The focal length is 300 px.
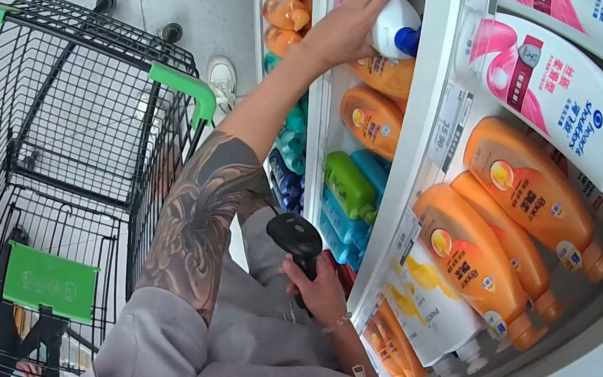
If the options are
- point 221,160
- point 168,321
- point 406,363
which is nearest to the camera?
point 168,321

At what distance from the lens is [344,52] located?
0.35 meters

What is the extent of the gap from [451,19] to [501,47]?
5.7cm

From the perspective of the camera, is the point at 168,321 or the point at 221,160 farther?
the point at 221,160

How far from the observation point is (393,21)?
1.077 feet

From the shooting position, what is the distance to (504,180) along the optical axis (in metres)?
0.30

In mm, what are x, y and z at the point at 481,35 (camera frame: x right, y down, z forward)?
(169, -141, 209)

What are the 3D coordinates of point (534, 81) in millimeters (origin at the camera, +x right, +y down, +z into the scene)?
(193, -88, 173)

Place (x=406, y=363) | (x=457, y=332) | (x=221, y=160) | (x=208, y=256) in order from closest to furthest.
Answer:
(x=208, y=256) → (x=221, y=160) → (x=457, y=332) → (x=406, y=363)

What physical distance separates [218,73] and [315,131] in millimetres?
491

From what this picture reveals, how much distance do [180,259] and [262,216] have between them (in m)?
0.44

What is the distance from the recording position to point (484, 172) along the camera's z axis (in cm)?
33.6

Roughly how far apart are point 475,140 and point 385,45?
6.83 inches

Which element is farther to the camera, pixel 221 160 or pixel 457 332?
pixel 457 332

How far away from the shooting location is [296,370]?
23.5 cm

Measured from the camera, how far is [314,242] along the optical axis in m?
0.43

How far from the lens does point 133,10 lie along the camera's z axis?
2.371ft

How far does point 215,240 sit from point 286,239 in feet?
0.64

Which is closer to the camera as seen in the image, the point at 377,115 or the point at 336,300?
the point at 336,300

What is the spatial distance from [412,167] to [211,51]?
850 mm

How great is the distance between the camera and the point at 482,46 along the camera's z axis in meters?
0.21

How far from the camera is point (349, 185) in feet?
2.12

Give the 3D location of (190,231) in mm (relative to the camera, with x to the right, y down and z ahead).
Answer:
(-92, 35, 232)
